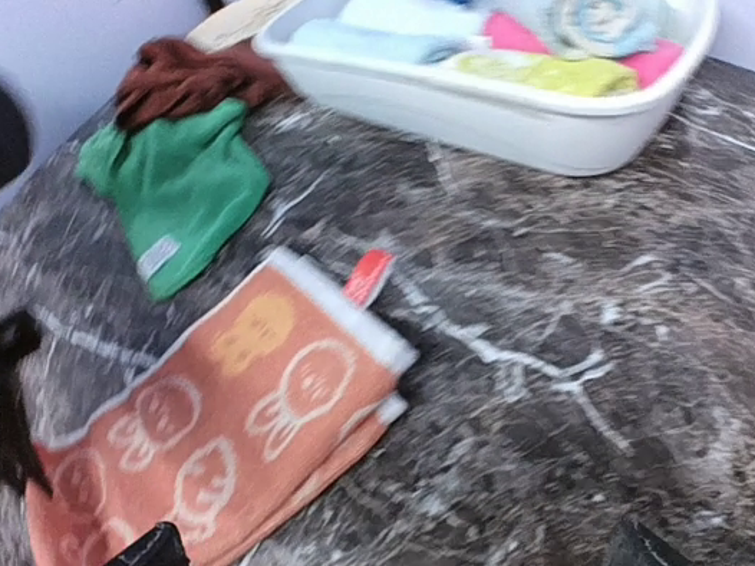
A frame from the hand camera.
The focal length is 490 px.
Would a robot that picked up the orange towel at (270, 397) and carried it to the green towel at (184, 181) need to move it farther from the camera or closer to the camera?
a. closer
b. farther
b. farther
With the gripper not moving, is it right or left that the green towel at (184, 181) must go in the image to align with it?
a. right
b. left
a. right
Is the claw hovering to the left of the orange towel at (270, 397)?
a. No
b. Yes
a. No
